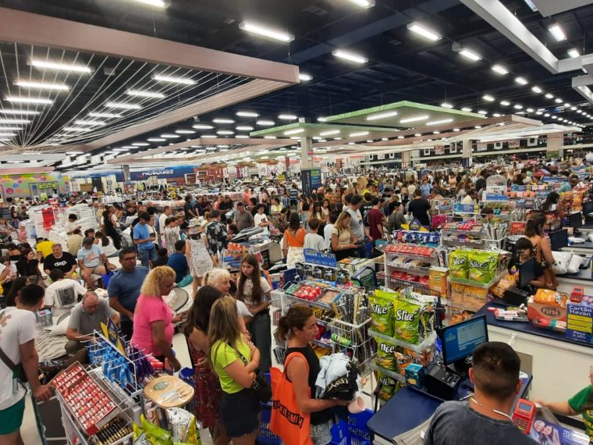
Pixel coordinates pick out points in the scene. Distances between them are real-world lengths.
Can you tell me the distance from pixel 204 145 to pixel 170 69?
16.2 meters

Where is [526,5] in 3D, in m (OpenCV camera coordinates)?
(4.63, -4.37, 7.18)

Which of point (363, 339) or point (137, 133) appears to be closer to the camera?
point (363, 339)

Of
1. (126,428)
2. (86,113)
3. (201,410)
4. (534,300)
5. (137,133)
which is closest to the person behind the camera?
(126,428)

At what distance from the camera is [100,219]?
1430 centimetres

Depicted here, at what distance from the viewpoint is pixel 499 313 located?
12.1 feet

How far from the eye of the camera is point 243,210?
8906mm

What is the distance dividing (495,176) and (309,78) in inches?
305

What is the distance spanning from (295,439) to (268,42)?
27.7ft

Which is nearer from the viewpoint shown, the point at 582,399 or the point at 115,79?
the point at 582,399

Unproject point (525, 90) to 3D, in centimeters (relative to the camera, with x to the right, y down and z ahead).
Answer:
(1066, -611, 1661)

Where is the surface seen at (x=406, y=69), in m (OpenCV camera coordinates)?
(3.50, -4.83, 11.31)

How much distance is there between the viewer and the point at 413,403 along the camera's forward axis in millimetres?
2453

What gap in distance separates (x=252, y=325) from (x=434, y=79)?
42.0 ft

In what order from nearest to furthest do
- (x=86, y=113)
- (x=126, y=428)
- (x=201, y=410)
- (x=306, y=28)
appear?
(x=126, y=428), (x=201, y=410), (x=306, y=28), (x=86, y=113)

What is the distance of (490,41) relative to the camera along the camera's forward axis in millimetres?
9790

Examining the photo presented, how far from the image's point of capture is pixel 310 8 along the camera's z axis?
6966mm

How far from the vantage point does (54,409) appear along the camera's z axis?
3.27 m

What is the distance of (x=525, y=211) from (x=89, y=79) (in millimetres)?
10141

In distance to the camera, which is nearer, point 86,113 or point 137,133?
point 86,113

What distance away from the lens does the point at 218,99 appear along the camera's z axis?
8.91 metres

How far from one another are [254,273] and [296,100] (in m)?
13.1

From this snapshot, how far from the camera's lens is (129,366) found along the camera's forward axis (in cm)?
232
